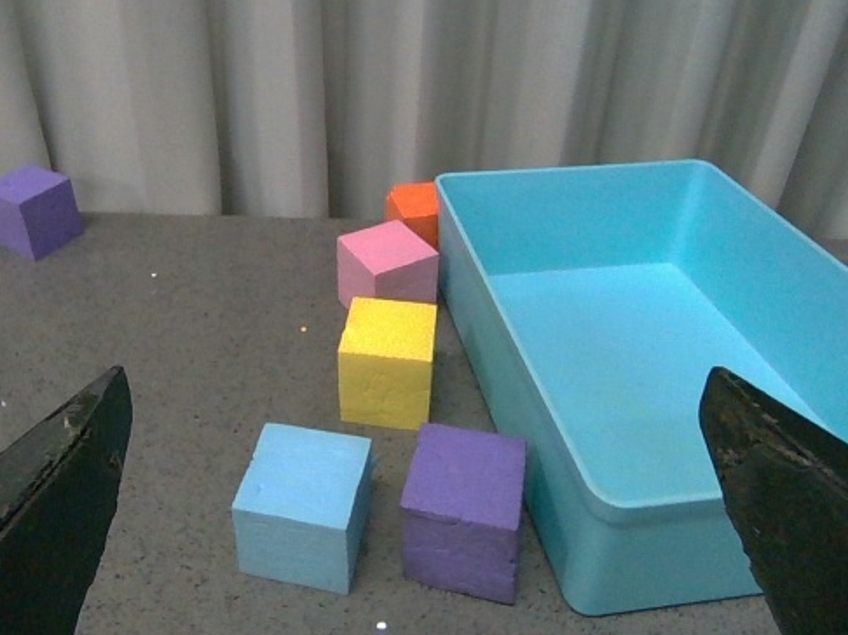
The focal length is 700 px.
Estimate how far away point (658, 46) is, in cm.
65.6
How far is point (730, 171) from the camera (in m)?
0.706
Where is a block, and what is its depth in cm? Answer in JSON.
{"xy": [302, 501], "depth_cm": 34.9}
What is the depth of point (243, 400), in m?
0.491
